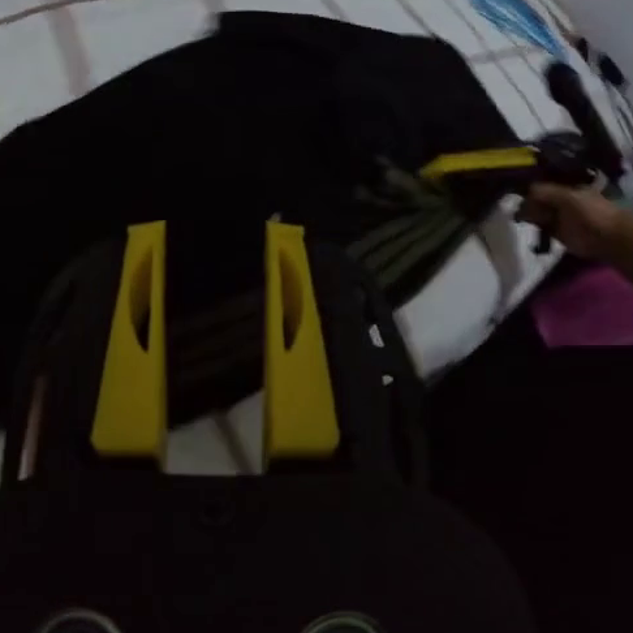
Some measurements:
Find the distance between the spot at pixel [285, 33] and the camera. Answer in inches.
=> 12.5 in
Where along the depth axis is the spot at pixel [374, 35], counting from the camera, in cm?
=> 39.3 cm
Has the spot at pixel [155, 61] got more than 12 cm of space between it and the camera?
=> yes
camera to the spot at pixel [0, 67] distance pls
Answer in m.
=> 0.209 m
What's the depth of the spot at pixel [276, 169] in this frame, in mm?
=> 302 mm
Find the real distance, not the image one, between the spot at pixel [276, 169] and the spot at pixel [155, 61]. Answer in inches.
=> 6.2 in
